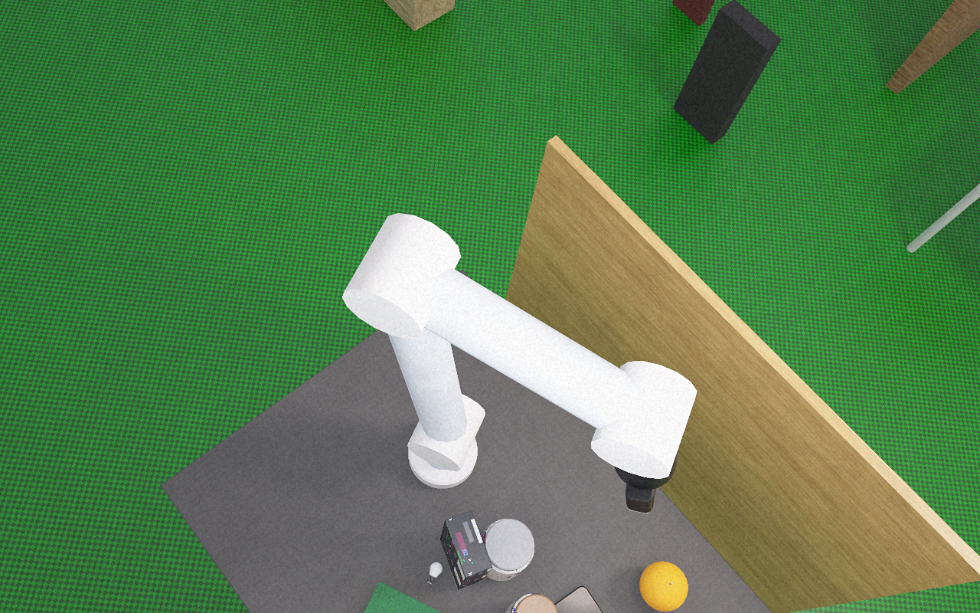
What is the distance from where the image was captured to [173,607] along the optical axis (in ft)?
6.58

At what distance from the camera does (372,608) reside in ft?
4.05

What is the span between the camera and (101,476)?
2116mm

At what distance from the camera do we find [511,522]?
47.99 inches

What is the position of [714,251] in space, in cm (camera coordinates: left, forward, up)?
(-70.4, 257.0, 17.2)

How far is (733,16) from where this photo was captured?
2.35m

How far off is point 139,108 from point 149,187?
0.30 meters

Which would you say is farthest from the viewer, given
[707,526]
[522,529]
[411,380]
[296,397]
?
[707,526]

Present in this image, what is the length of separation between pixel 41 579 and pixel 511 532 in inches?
55.74

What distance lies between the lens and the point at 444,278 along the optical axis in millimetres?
807

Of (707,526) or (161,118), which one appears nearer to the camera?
(707,526)

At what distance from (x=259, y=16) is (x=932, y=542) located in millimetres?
2517

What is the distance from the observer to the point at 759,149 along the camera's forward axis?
9.025 feet

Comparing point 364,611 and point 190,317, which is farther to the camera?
point 190,317

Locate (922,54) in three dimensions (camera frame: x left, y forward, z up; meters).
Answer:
(-1.444, 2.740, 0.840)

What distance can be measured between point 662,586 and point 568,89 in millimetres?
1917

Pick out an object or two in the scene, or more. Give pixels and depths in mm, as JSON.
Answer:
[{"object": "jar", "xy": [507, 548], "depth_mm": 1203}]

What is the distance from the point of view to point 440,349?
3.058 feet
